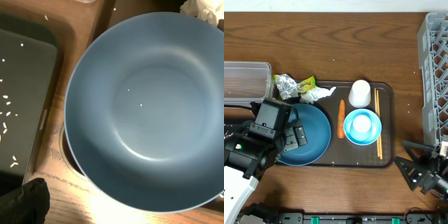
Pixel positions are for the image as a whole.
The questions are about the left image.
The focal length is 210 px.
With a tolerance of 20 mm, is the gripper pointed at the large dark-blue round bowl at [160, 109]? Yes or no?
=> No
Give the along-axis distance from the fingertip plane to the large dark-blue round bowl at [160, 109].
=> 15.9 cm
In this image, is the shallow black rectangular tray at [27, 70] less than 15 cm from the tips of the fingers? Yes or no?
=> No
